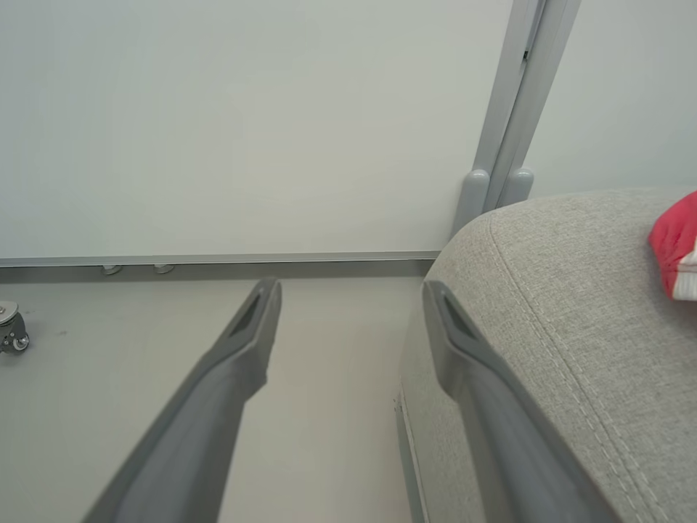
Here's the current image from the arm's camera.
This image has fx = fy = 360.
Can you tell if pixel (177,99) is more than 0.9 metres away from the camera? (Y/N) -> N
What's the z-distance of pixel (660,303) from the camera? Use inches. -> 6.9 inches
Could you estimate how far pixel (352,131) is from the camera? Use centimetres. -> 46.7 centimetres
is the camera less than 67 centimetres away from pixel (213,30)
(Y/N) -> Y
